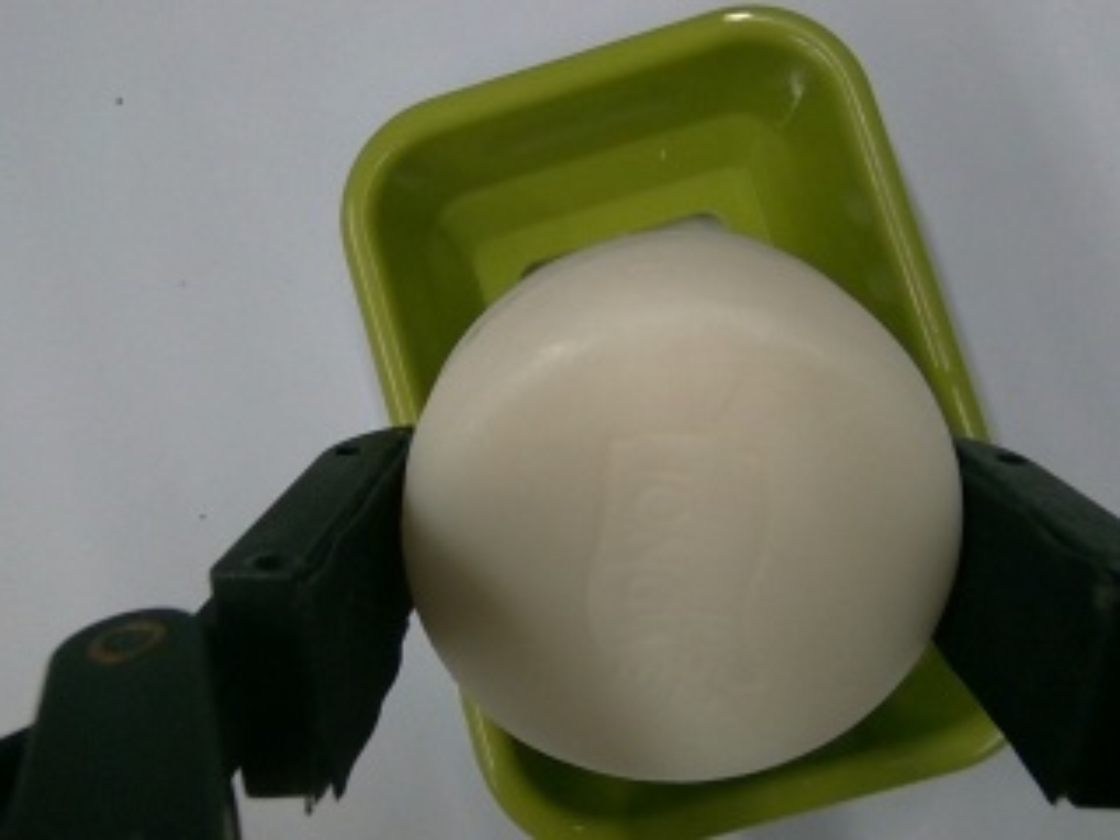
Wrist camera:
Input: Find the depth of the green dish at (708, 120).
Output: 14.1 centimetres.
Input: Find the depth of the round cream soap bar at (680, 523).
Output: 7.5 centimetres.
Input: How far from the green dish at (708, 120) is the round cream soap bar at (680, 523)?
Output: 9.5 centimetres.
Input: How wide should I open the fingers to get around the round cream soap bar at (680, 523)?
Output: 5.8 centimetres.
